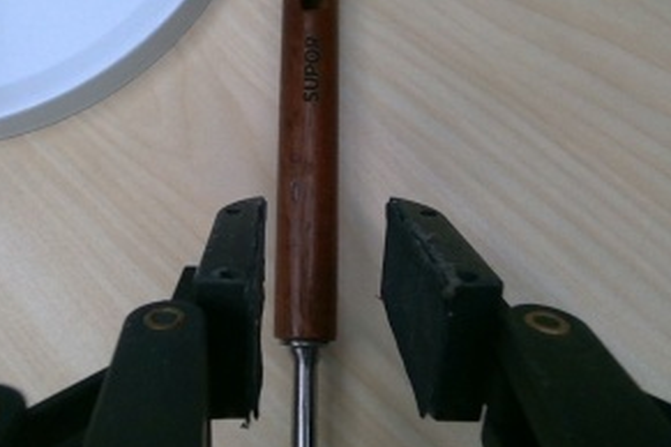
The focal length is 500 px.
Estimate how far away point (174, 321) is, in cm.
7.1
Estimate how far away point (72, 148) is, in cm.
16.6
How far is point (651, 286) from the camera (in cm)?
14.6
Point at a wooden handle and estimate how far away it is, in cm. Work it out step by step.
Location: (307, 56)
Opposite edges: (279, 142), (337, 143)
Span in the image = √((337 - 279)² + (143 - 142)²) = 58 px
True span ≈ 1.7 cm
Depth = focal length · true span / span in the image = 500 · 1.7 / 58 = 14.7 cm
